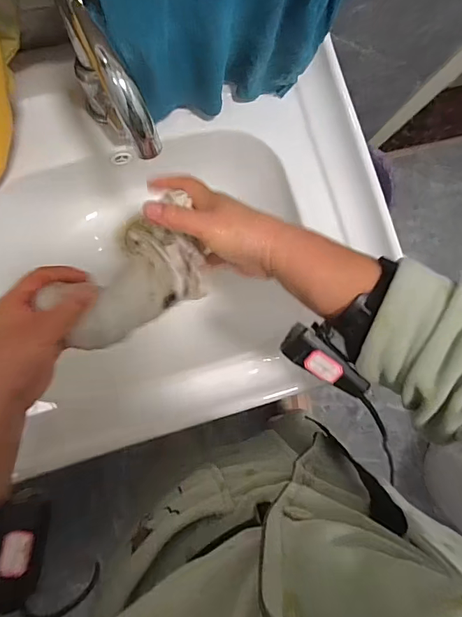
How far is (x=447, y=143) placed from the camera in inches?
53.68

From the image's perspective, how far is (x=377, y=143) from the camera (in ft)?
3.795

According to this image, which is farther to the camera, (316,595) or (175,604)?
(175,604)

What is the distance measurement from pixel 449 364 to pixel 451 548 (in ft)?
1.028

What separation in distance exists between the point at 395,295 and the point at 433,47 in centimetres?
67.9

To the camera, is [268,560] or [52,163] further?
[52,163]

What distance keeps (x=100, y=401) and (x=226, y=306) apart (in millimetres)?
210

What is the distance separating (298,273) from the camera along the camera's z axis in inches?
13.19

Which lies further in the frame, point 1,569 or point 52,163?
point 52,163

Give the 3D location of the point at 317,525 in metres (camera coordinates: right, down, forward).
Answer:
(0.045, 0.113, 0.245)

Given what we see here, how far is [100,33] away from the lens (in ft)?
0.961

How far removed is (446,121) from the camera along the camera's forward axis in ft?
4.350

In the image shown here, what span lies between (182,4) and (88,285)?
0.263 meters

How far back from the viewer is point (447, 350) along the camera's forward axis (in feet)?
0.965

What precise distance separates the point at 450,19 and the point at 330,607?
82.2 cm

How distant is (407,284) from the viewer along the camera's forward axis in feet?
1.008

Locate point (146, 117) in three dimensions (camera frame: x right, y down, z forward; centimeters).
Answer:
(-6.7, -15.2, 31.9)

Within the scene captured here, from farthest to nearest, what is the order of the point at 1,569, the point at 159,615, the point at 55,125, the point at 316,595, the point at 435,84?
1. the point at 435,84
2. the point at 55,125
3. the point at 1,569
4. the point at 159,615
5. the point at 316,595

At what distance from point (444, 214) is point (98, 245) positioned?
1.231m

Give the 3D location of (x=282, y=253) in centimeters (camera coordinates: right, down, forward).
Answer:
(4.0, -4.5, 33.6)

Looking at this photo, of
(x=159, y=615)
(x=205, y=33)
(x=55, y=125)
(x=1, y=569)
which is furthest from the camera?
(x=55, y=125)

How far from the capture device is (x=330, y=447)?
55.6 cm

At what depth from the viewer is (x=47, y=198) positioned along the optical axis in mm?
563
